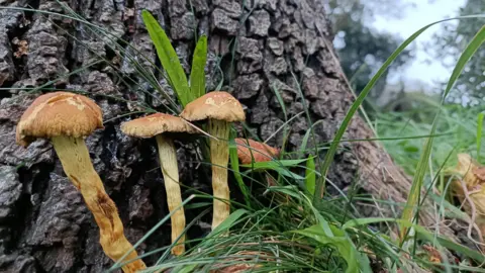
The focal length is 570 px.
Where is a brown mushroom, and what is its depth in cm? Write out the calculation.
Pixel: (166, 163)
Edges: (155, 114), (184, 251)
Size in pixels = sqrt((184 - 155)^2 + (251 - 114)^2) = 140 px
Actual size ≈ 8.2 cm
Distance from the camera = focal length * actual size / size in pixels = 570 * 8.2 / 140 = 33.4 cm
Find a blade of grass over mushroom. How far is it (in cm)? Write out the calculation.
Pixel: (168, 58)
Edges: (146, 10), (188, 102)
Size in pixels = sqrt((188 - 146)^2 + (102 - 10)^2) = 101 px
Actual size ≈ 6.1 cm
Distance from the camera = focal length * actual size / size in pixels = 570 * 6.1 / 101 = 34.4 cm
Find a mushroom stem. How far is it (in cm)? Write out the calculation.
Pixel: (172, 190)
Edges: (164, 135), (181, 253)
Size in pixels = sqrt((181 - 164)^2 + (253 - 135)^2) = 119 px
Actual size ≈ 7.1 cm
Distance from the camera = focal length * actual size / size in pixels = 570 * 7.1 / 119 = 34.0 cm
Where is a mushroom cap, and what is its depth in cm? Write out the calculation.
Pixel: (59, 117)
Edges: (17, 125), (100, 109)
Size in pixels = sqrt((100 - 17)^2 + (125 - 109)^2) = 85 px
Actual size ≈ 4.3 cm
Distance from the camera = focal length * actual size / size in pixels = 570 * 4.3 / 85 = 28.8 cm
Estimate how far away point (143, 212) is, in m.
0.372
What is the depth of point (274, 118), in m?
0.437
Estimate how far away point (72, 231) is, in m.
0.352
